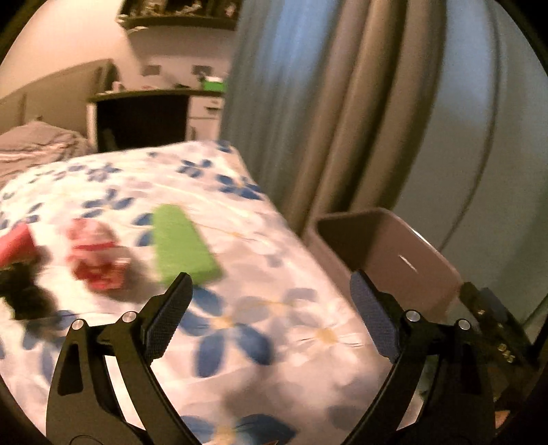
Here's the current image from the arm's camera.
(1) Where along the depth axis is the point at (141,290), counting from the camera?
a) 0.129 meters
b) 0.090 meters
c) 0.263 meters
d) 0.184 meters
Solution: d) 0.184 meters
(2) How far into the scene is the point at (438,317), counting from the camera?
a) 0.517 meters
b) 0.269 meters
Solution: b) 0.269 meters
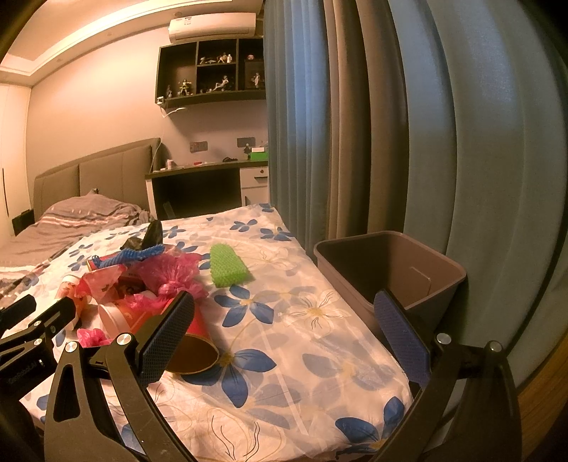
(3) Where along the depth axis is the point at (175,58), counting from the camera?
a) 3.366 meters
b) 1.391 meters
c) 2.164 meters
Solution: b) 1.391 meters
(4) How far into the scene is the point at (449,144), counting from the camera?
a) 0.084 meters
b) 0.157 meters
c) 0.294 meters
Solution: c) 0.294 meters
